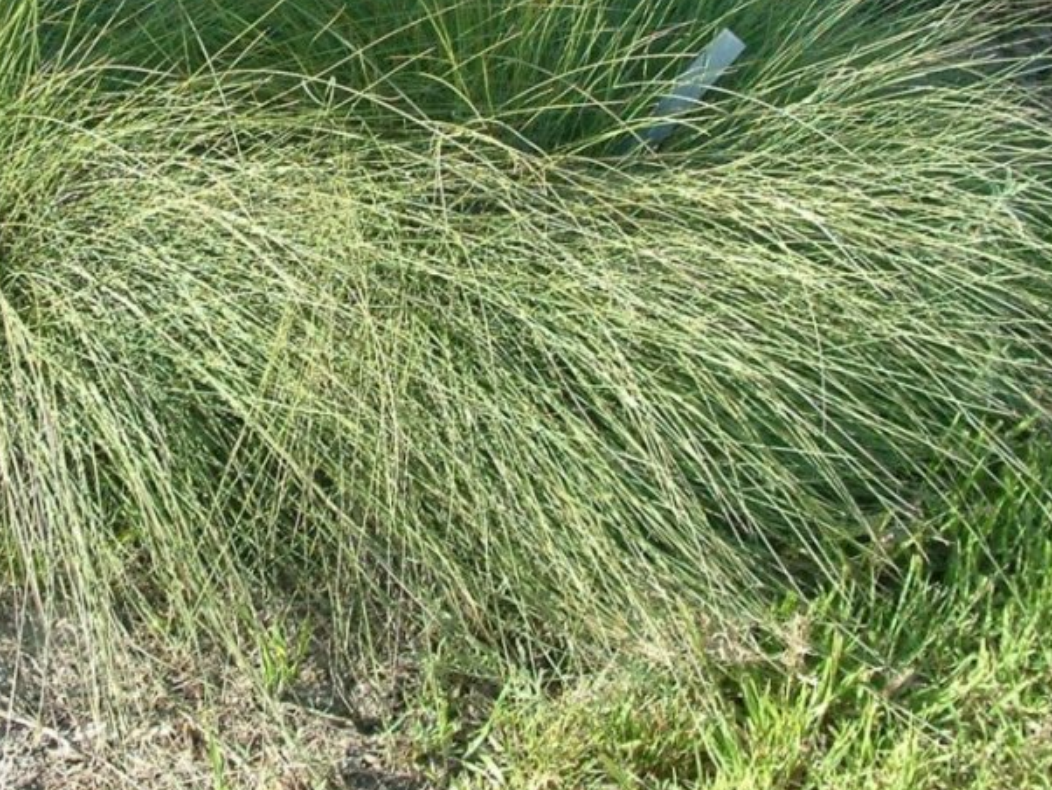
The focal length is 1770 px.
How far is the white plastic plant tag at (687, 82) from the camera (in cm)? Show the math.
Opposite edges: (737, 35), (640, 144)
True span ≈ 23.7 cm
Span in pixels = sqrt((737 - 640)^2 + (144 - 35)^2) = 146 px
Depth = focal length * true span / span in pixels = 1770 * 23.7 / 146 = 287.3 cm
